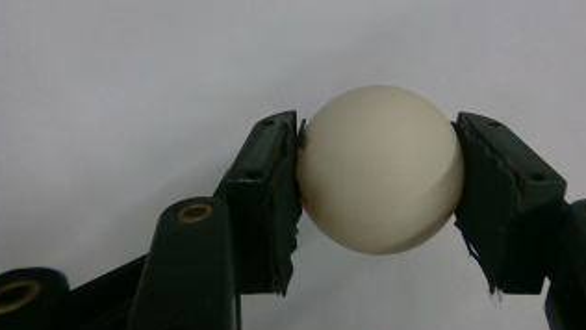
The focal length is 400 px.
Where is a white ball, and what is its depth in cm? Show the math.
Location: (379, 169)
Endpoints: (380, 86), (380, 253)
Apparent size = 253 − 86 = 167 px
True size ≈ 3.4 cm
Distance = focal length × true size ÷ apparent size = 400 × 3.4 ÷ 167 = 8.1 cm
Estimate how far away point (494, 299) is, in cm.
16.5
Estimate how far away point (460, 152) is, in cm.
8.2
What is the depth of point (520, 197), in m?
0.063
